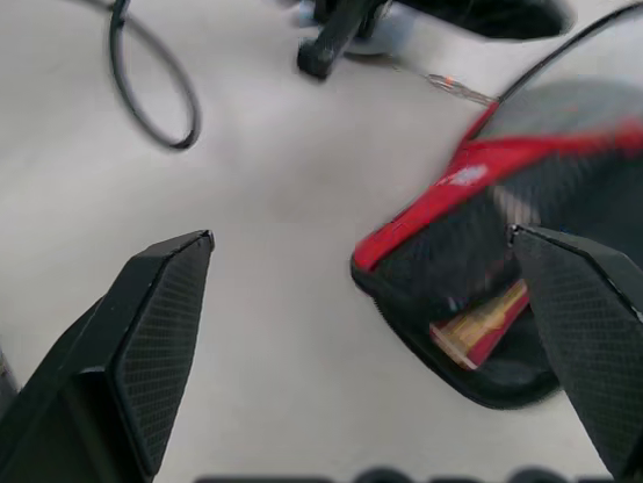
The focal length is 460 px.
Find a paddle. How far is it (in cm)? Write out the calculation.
Location: (483, 325)
Edge pixels: (444, 351), (522, 310)
Span in pixels = sqrt((522 - 444)**2 + (351 - 310)**2) = 88 px
Physical span ~ 4.9 cm
Distance from the camera = focal length * physical span / span in pixels = 460 * 4.9 / 88 = 25.6 cm
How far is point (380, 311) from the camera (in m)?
0.260
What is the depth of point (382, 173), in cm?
31.0
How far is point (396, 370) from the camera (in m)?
0.242
